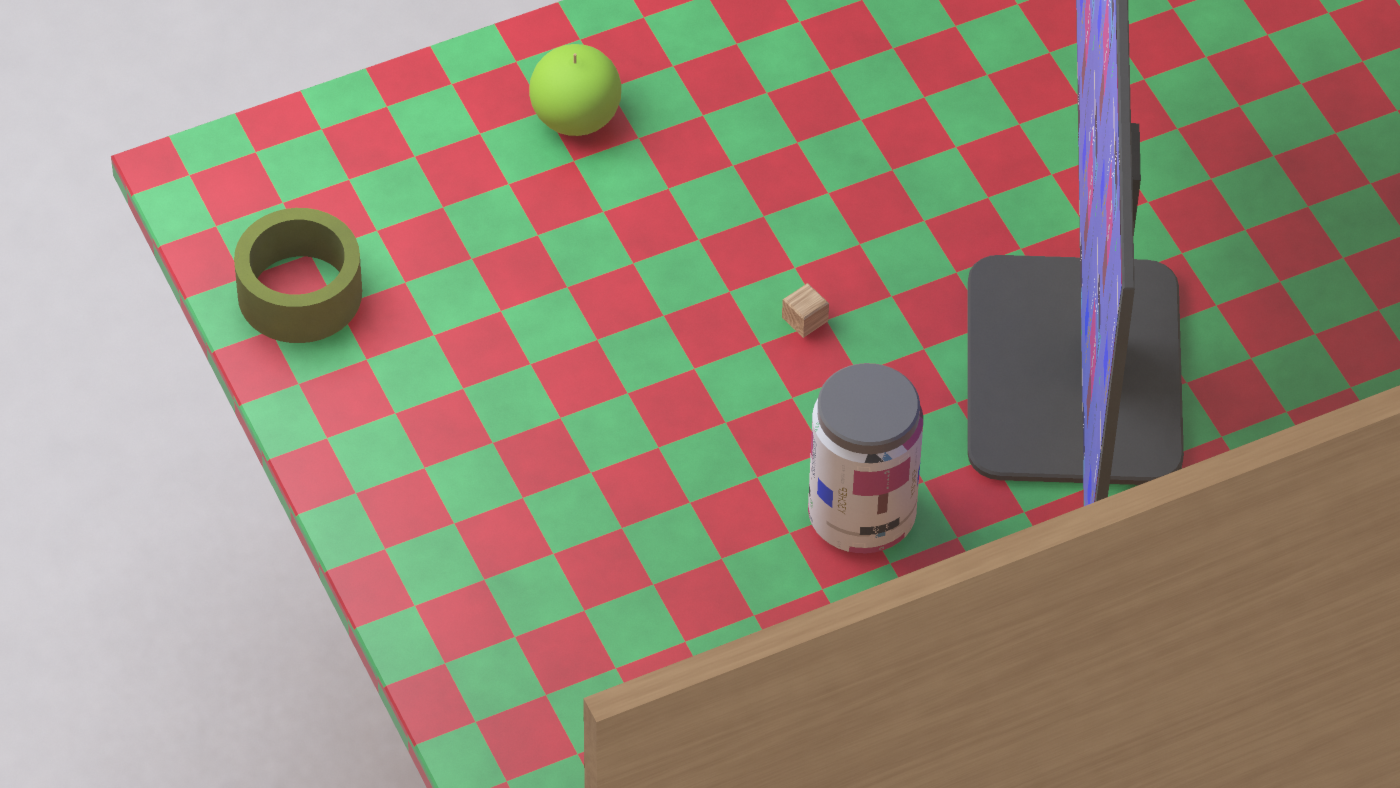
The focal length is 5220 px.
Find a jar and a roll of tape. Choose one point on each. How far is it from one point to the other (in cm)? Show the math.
Jar: at (865, 458), depth ≈ 395.0 cm
Roll of tape: at (297, 241), depth ≈ 420.5 cm
Gap in the image plane ≈ 48.1 cm
Depth gap = 420.5 − 395.0 = 25.5 cm
Straight-line distance = √(gap in the image plane² + depth gap²) = √(48.1² + 25.5²) = 54.4 cm
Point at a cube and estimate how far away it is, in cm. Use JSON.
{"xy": [805, 310], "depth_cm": 416.1}
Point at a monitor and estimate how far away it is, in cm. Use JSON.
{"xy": [1081, 315], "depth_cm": 401.8}
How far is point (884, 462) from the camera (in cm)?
395.3
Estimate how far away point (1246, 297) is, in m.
4.208
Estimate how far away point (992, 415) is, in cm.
412.2
